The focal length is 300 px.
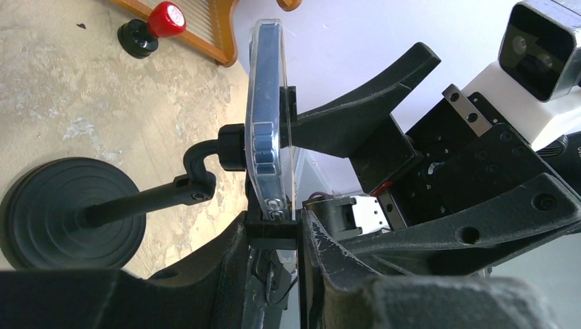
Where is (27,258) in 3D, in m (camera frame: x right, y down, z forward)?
(-0.197, 0.067, 0.215)

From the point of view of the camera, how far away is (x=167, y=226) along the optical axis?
0.34 m

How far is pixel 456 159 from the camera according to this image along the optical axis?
0.17m

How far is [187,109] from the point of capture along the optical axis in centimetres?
41.9

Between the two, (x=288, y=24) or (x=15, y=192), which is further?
(x=288, y=24)

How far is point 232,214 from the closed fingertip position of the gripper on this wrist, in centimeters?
32.2

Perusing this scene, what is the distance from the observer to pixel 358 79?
62.3cm

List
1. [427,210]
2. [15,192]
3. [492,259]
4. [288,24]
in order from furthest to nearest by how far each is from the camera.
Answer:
[288,24], [15,192], [427,210], [492,259]

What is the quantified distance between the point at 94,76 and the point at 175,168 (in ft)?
0.43

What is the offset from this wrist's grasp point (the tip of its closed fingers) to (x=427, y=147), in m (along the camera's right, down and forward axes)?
(0.098, -0.038, 0.051)

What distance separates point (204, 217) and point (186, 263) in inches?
12.98

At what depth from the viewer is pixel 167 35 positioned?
34.3 centimetres

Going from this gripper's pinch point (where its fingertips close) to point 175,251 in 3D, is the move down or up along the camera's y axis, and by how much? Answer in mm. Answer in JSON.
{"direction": "down", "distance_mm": 74}

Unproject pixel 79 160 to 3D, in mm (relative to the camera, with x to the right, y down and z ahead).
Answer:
(-192, -7, 259)

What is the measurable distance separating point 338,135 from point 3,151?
25.8cm

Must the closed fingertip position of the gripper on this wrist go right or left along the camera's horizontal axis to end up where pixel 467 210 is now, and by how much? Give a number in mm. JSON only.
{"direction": "right", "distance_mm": 89}

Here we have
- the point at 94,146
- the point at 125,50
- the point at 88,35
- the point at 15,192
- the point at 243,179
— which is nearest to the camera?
the point at 15,192

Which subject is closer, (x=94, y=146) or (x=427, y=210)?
(x=427, y=210)

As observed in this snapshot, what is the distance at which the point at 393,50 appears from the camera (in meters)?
0.57

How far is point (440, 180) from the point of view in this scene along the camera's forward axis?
0.18m

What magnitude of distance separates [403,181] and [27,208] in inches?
10.98

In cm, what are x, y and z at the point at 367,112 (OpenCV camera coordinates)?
(5.1, -3.8, 20.7)

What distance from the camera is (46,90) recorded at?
26.2cm

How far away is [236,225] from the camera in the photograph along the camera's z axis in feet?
0.40

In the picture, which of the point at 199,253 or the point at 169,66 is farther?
the point at 169,66

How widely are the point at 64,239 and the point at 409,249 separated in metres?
0.26
